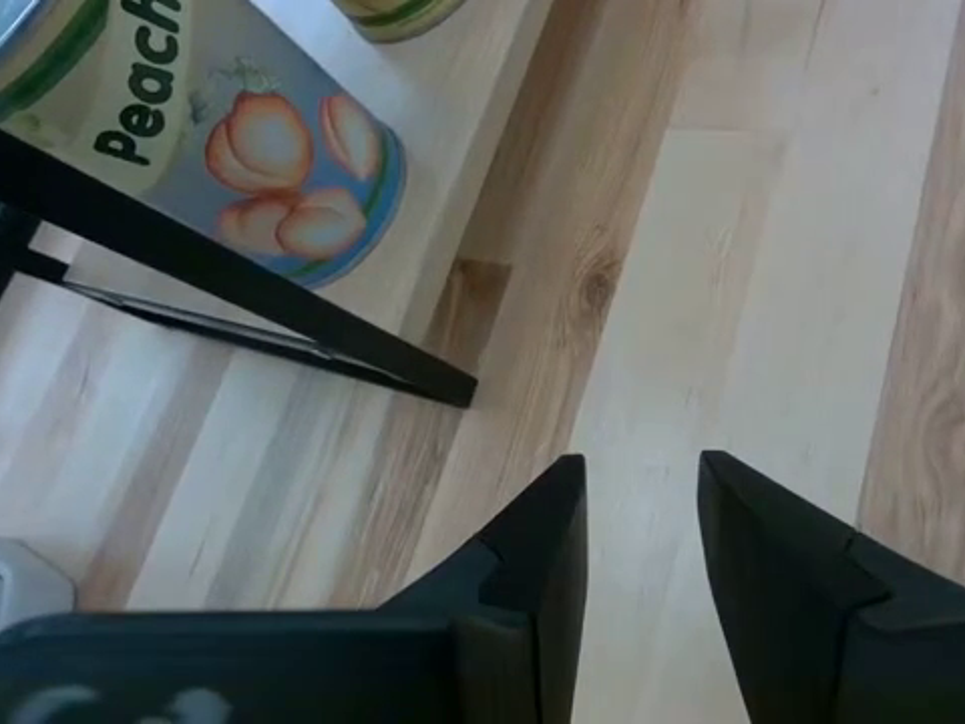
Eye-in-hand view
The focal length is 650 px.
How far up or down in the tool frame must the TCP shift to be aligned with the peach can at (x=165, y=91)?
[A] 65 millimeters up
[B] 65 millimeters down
A

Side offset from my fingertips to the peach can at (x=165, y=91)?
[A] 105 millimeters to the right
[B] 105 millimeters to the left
B

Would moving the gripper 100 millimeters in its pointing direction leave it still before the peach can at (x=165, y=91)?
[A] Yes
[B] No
B

